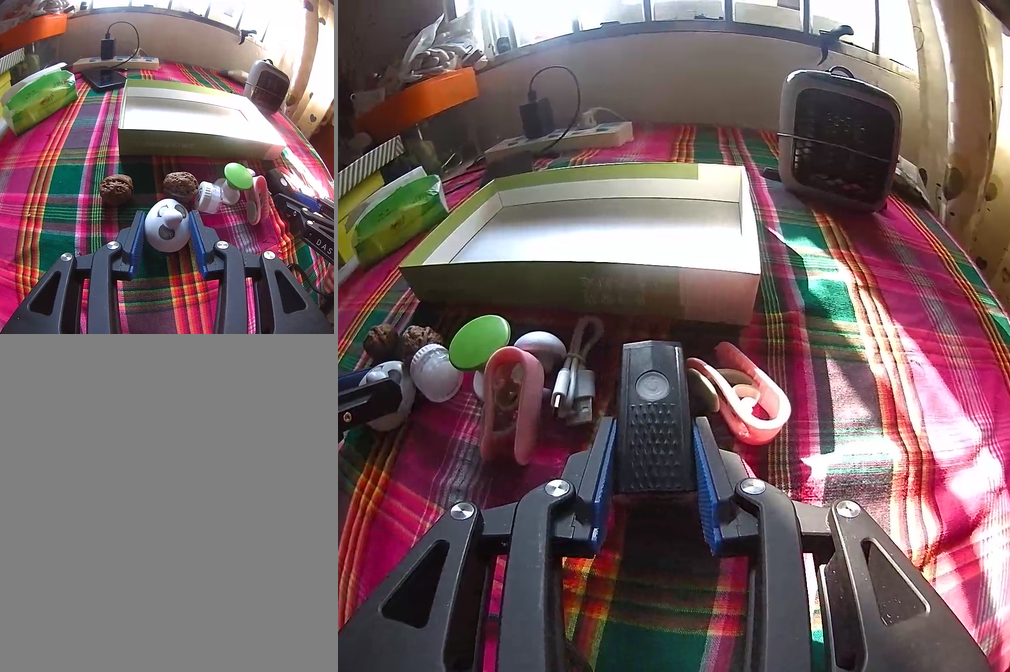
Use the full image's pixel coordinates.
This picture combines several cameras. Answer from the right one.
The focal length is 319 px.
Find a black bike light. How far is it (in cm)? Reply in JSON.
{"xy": [653, 414], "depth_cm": 11.1}
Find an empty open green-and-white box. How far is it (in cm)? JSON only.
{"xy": [601, 233], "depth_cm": 22.7}
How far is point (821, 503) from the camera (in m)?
0.102
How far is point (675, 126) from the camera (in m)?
0.467
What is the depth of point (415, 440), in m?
0.130
